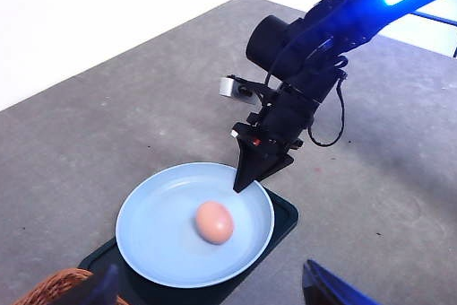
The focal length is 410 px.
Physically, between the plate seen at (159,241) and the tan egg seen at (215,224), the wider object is the plate.
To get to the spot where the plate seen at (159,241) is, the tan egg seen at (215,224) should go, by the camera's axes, 73 mm left, 23 mm down and 9 mm forward.
